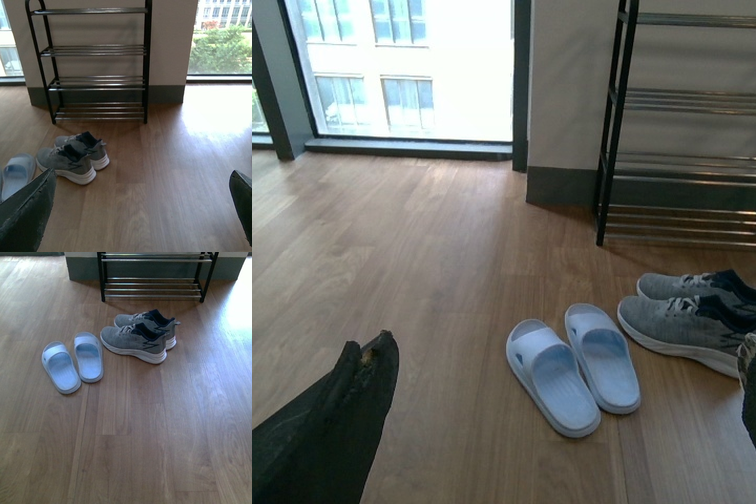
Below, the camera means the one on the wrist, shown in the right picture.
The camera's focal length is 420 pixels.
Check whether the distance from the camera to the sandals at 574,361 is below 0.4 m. Nope.
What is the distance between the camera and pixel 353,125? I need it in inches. 76.6 in.
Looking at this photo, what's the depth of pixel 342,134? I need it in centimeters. 194.7 cm.
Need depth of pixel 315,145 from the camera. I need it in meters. 1.738 m.
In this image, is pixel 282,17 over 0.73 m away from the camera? Yep.
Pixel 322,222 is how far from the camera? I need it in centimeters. 119.7 cm.
